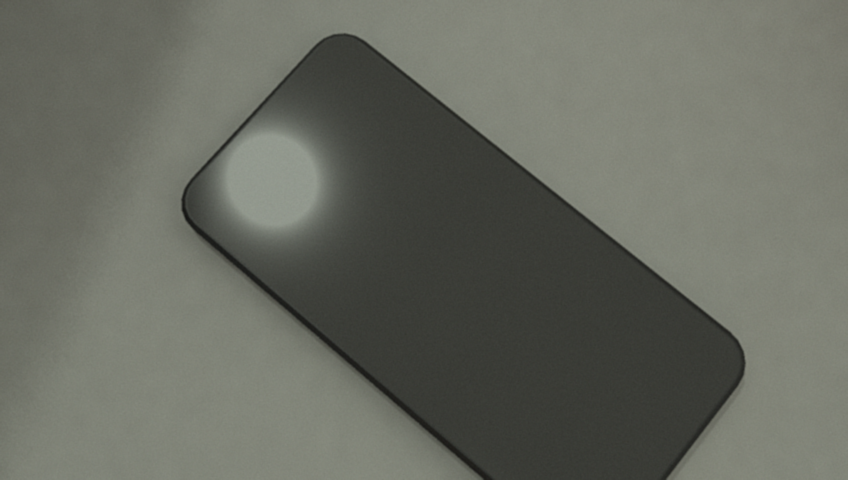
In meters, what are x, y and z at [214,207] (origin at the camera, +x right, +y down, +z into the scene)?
(-0.056, -0.009, 0.253)

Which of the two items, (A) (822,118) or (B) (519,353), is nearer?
(B) (519,353)

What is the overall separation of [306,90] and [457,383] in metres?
0.090

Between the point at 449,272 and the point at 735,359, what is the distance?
0.253 feet

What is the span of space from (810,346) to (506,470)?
89mm

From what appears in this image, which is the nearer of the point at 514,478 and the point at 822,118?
the point at 514,478

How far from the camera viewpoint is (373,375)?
24.4 cm

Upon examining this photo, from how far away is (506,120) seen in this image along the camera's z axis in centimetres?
26.6

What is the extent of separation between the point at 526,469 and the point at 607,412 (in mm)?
25

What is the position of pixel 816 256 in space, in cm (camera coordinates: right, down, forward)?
(10.7, 0.5, 25.8)

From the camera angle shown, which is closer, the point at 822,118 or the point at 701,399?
the point at 701,399

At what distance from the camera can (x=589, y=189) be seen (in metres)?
0.262

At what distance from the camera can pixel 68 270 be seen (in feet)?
0.845

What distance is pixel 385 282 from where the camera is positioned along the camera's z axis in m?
0.248

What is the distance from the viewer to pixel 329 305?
24.7 centimetres

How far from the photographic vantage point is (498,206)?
9.95 inches

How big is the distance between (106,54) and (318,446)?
127mm

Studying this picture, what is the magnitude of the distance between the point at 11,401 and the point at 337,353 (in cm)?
8.8

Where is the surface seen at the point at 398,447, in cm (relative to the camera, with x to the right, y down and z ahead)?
(-0.7, 5.4, 24.8)

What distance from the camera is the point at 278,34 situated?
27.2 cm

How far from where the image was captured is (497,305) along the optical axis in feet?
0.811
